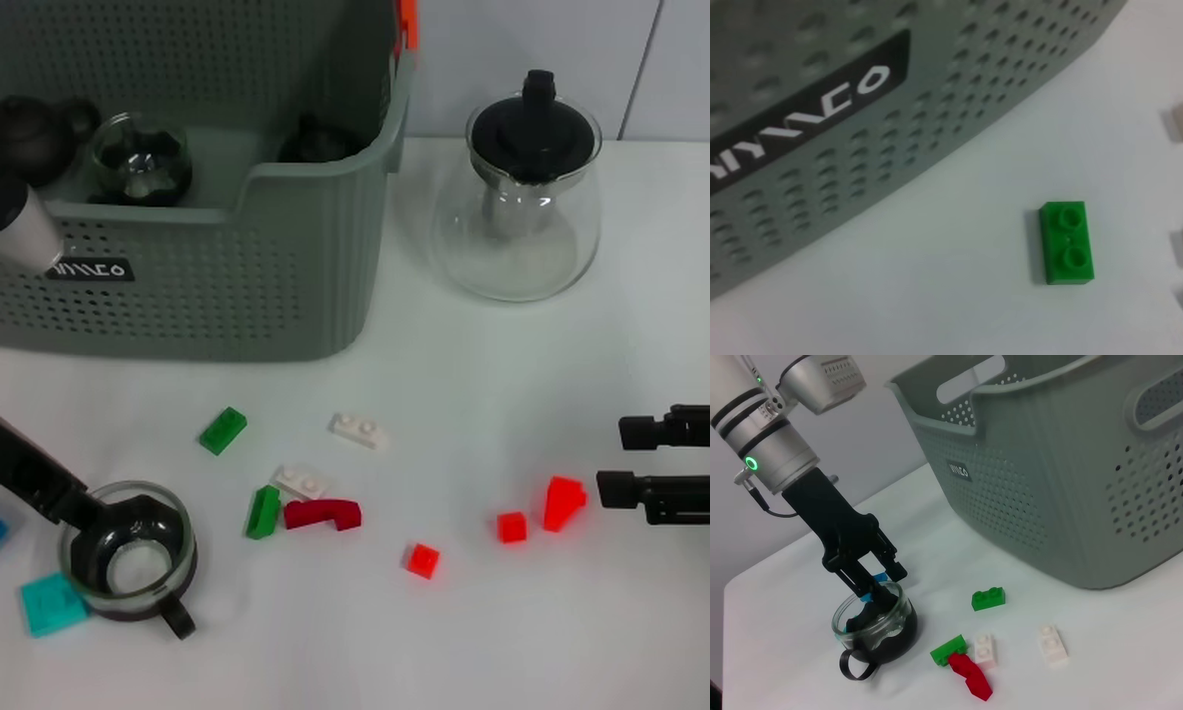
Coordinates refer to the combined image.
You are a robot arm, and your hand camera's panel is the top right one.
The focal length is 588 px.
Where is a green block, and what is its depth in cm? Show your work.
Location: (1064, 241)
Edge pixels: (1060, 202), (1070, 283)
Size in the image = √((1070 − 1060)² + (283 − 202)²) = 82 px
Real size ≈ 3.3 cm
Depth = focal length × real size ÷ size in the image = 588 × 3.3 ÷ 82 = 23.7 cm
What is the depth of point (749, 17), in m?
0.089
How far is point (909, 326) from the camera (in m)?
0.228
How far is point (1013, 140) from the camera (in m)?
0.255
